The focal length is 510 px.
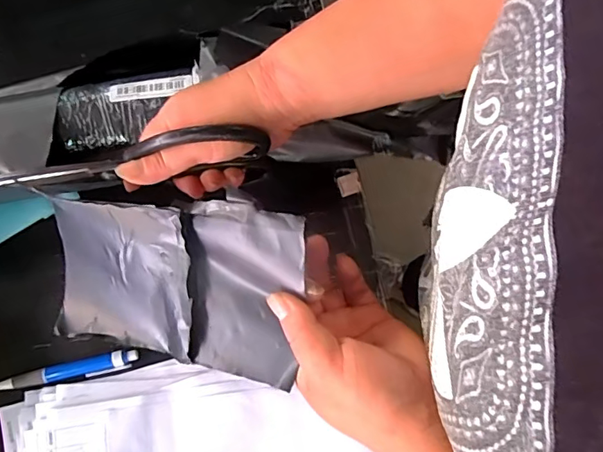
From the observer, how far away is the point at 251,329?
0.323 m

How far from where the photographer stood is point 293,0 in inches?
21.31

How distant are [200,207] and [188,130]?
0.050m

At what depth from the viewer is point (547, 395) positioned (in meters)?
0.186

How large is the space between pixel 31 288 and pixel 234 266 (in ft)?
0.822

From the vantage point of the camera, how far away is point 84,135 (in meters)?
0.412

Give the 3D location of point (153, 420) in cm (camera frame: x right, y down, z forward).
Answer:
(-12.7, 16.7, 42.7)

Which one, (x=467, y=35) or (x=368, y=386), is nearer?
(x=368, y=386)

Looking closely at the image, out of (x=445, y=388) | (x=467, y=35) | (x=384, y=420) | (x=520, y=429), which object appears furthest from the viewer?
(x=467, y=35)

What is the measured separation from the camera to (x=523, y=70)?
227 millimetres

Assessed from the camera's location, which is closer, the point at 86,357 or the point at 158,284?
the point at 158,284

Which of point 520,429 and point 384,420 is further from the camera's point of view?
point 384,420

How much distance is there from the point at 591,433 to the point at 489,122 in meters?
0.137

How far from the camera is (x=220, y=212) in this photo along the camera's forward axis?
0.315m

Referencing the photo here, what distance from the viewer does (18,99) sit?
16.68 inches

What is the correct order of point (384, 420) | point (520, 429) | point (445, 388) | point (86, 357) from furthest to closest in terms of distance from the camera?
point (86, 357)
point (384, 420)
point (445, 388)
point (520, 429)

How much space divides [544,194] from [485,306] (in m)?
0.052

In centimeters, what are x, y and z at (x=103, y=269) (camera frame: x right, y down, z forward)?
(-14.8, 3.2, 37.0)

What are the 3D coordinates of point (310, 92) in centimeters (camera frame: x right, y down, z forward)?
(0.6, -8.7, 33.2)

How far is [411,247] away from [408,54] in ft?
3.876

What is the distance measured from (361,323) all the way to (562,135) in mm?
177

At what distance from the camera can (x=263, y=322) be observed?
0.320 m

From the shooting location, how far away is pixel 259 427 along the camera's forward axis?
43.2 centimetres
